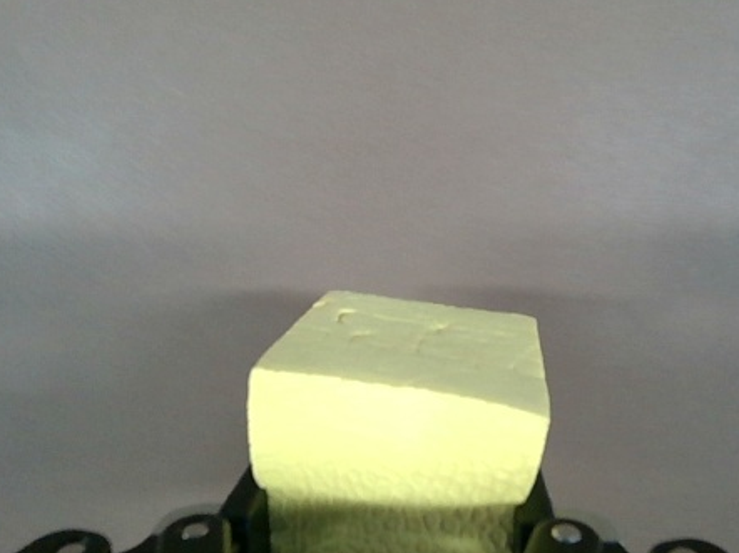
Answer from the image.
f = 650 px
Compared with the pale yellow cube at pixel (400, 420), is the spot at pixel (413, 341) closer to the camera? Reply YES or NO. NO.
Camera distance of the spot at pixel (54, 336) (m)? It's roughly 0.268 meters from the lens.
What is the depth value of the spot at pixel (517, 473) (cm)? Roughly 12.1 centimeters.
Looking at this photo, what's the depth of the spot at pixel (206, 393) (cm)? Close to 26.9 centimeters.
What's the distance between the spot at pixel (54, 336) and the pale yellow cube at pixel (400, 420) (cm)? The distance is about 19.5 centimeters.
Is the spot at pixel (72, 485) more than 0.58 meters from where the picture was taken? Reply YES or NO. NO.
